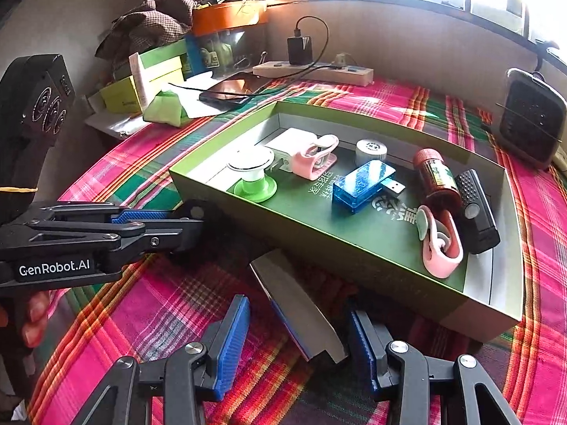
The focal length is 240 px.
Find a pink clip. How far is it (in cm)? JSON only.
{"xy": [313, 160], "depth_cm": 17.5}
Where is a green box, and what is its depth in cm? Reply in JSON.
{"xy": [483, 281], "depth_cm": 12.3}
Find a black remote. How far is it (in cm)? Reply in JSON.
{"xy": [475, 220], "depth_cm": 12.9}
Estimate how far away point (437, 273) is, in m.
0.127
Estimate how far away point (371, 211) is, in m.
0.166
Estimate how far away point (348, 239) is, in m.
0.152
